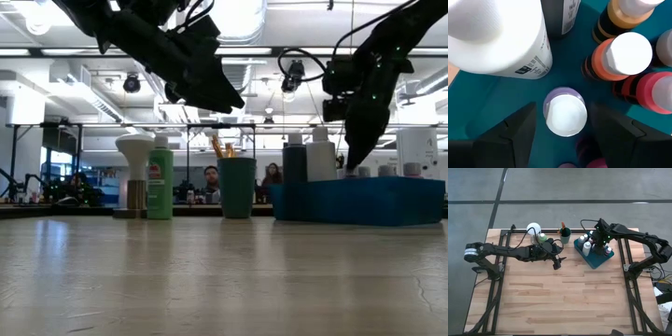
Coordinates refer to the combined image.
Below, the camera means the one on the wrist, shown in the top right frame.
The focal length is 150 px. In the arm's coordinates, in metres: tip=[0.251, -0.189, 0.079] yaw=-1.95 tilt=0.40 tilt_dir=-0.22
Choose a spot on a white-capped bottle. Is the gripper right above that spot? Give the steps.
White-capped bottle: pixel (565, 113)
Going straight down, the gripper lands at: (567, 109)
Gap right in the image ≈ -0.001 m
Gap up in the image ≈ 0.000 m
Image right, in the arm's axes = (cos(yaw), sin(yaw)) = (cos(-1.95), sin(-1.95)) = (-0.370, -0.929)
Image up, in the arm's axes = (-sin(yaw), cos(yaw)) = (0.929, -0.370)
Move = gap right × image right + gap up × image up = -0.001 × (-0.370, -0.929) + 0.000 × (0.929, -0.370) = (0.000, 0.001) m
Goal = tip + move = (0.251, -0.189) + (0.000, 0.001) = (0.251, -0.188) m
Length of the move = √(0.000² + 0.001²) = 0.001 m
Lined up (within 0.02 m)? 0.001 < 0.02, so yes
